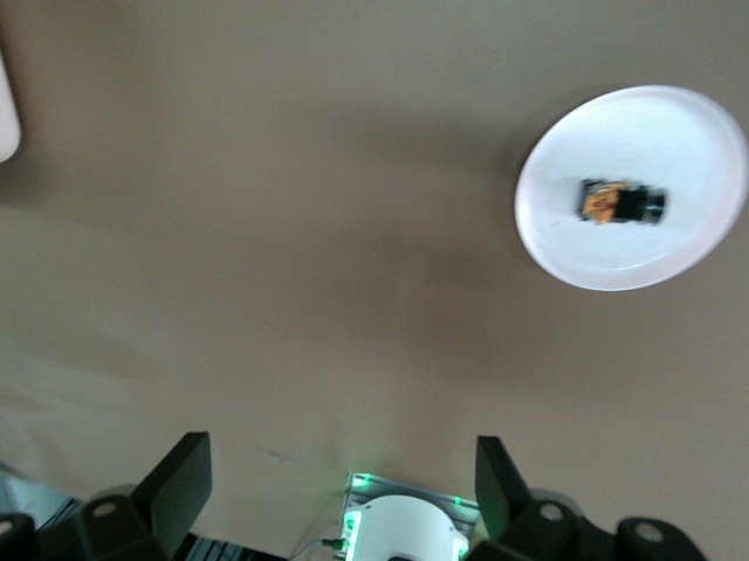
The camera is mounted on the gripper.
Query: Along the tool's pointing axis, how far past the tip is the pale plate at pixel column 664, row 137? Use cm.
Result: ~24.0 centimetres
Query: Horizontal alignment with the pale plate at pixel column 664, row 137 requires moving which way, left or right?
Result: Right
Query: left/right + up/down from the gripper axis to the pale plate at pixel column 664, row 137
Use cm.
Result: Right: 26.0 centimetres, then up: 15.8 centimetres
